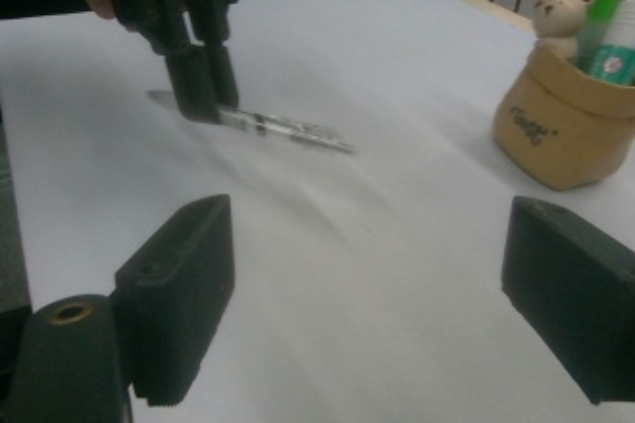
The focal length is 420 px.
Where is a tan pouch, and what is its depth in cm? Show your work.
Location: (572, 118)
Opposite edges: (525, 69), (632, 141)
Apparent size = √((632 − 525)² + (141 − 69)²) = 129 px
Actual size ≈ 7.5 cm
Depth = focal length × actual size / apparent size = 420 × 7.5 / 129 = 24.4 cm
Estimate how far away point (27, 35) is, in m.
0.363
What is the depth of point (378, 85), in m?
0.352
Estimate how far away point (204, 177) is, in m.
0.255
